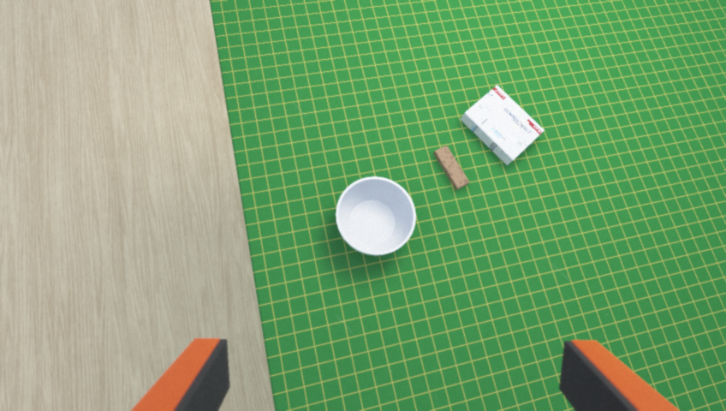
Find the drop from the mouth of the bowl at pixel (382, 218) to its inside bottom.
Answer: about 3.1 cm
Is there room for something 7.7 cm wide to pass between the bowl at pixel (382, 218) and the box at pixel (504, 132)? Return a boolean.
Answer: true
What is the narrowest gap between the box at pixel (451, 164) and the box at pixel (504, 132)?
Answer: about 4.1 cm
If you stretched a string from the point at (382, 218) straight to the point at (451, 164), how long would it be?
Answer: about 10.2 cm
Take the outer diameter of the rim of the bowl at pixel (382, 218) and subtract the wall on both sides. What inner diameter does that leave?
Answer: about 7.6 cm
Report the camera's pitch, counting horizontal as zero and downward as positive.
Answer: about 73 degrees
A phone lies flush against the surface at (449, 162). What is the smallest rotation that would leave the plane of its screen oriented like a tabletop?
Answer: about 1 degree
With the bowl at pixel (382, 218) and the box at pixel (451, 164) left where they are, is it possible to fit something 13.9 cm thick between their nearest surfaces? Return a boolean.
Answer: false
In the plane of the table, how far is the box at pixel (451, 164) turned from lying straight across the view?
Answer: about 61 degrees
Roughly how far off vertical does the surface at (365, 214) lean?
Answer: about 90 degrees
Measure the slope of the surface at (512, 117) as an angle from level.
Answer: about 0 degrees
